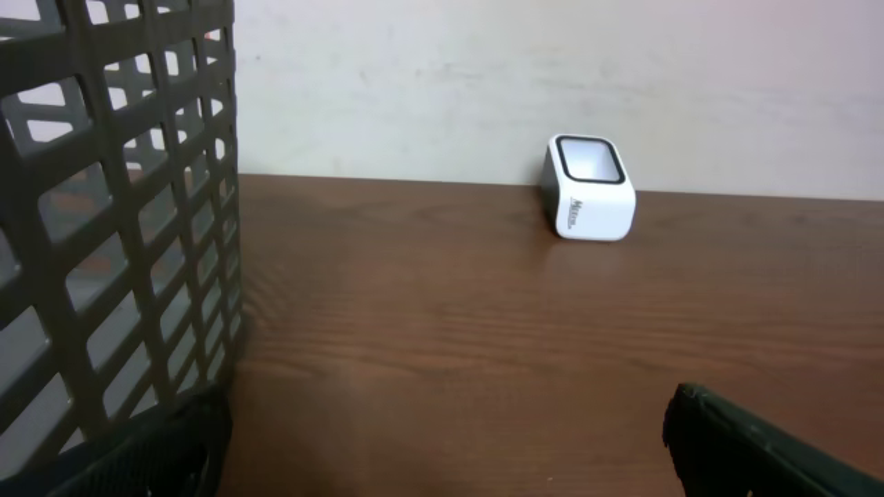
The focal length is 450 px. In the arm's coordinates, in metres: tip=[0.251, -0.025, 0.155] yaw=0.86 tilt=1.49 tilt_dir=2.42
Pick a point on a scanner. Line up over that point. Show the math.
Scanner: pixel (591, 187)
Where the gripper would land: below the picture
Gap right in the picture ≈ 0.172 m
Gap up in the picture ≈ 0.392 m
Picture right, in the arm's axes = (cos(yaw), sin(yaw)) = (cos(0.86), sin(0.86)) = (0.652, 0.758)
Picture up, in the arm's axes = (-sin(yaw), cos(yaw)) = (-0.758, 0.652)
Move = gap right × picture right + gap up × picture up = 0.172 × (0.652, 0.758) + 0.392 × (-0.758, 0.652) = (-0.185, 0.386) m
New position = tip + move = (0.251, -0.025) + (-0.185, 0.386) = (0.066, 0.361) m
Length of the move = √((-0.185)² + 0.386²) = 0.428 m
Lined up before the move (within 0.02 m)? 0.428 ≥ 0.02, so no
